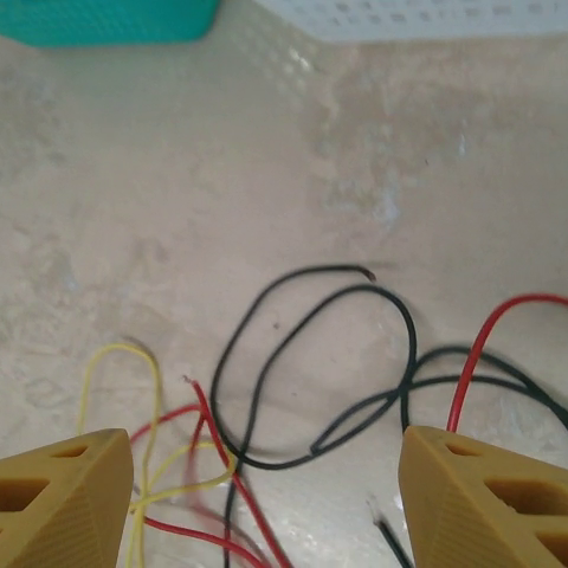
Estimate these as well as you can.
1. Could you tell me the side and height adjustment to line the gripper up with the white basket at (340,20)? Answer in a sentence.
Jog 0.034m to the right and 0.084m up.
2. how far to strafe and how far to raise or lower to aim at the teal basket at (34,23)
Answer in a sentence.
Go 0.157m to the left and 0.088m up.
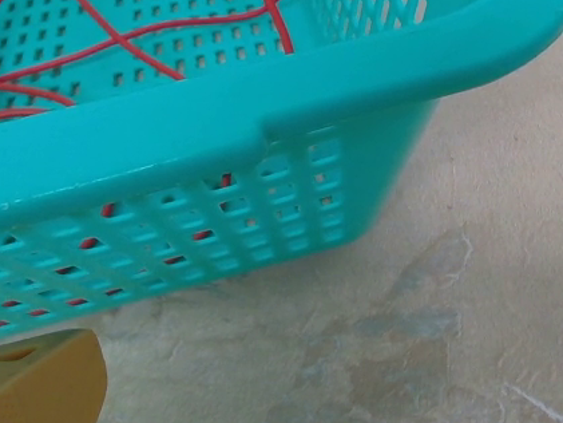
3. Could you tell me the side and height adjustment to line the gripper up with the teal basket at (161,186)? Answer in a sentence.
Jog 0.028m to the left and 0.038m up.
